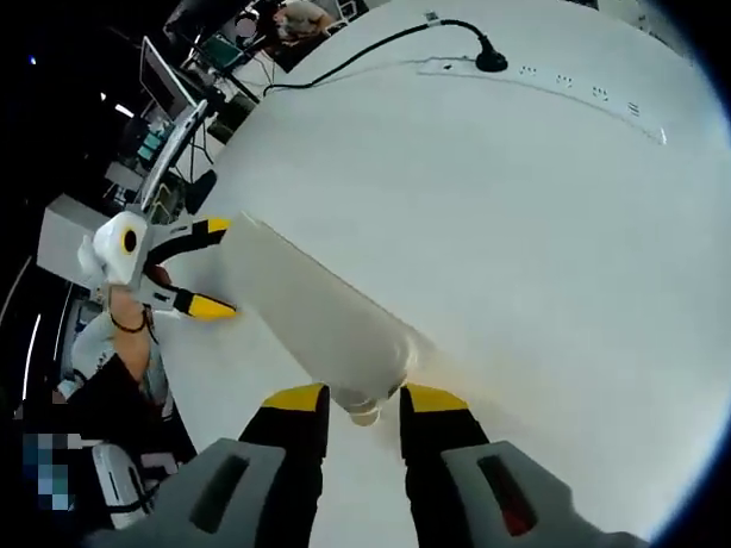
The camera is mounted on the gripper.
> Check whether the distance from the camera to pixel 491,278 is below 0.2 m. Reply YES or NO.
YES.
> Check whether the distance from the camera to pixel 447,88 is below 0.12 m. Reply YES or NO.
NO.
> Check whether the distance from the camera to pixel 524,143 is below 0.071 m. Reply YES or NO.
NO.
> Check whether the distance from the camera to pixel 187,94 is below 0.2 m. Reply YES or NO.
NO.
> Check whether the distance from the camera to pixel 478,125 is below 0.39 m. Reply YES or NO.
YES.
